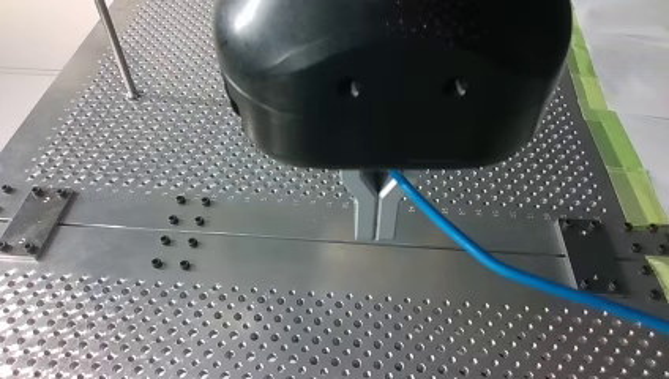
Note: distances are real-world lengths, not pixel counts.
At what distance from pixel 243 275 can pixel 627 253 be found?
0.426m

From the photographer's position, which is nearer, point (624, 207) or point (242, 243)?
point (242, 243)

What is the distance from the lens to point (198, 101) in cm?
69.9

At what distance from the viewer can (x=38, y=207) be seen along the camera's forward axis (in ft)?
1.830

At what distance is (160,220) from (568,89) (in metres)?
0.617

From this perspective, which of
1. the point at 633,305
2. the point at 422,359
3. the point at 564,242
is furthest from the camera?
the point at 564,242

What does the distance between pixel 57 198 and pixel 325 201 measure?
12.44 inches

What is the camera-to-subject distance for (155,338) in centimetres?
46.2

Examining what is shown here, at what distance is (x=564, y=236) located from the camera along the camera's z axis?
0.549 meters

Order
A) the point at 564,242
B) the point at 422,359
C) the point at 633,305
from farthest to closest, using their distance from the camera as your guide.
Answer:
1. the point at 564,242
2. the point at 633,305
3. the point at 422,359

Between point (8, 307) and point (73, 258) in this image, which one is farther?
point (73, 258)

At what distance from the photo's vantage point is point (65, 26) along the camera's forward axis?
1.680 meters

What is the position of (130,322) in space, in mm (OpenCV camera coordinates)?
(-206, 116, 472)

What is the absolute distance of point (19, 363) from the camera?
0.443m

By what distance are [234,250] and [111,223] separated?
14.9 centimetres

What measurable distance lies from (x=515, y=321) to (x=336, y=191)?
249mm

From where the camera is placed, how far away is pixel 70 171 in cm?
60.4

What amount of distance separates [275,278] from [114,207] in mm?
219

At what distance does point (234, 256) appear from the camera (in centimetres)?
52.5

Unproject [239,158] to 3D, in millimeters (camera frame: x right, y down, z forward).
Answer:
(-132, -60, 624)

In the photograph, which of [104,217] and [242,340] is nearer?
[242,340]

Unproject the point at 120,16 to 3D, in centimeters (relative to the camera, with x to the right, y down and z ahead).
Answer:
(-38.6, -33.1, 84.8)

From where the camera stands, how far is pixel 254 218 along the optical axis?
56.1cm
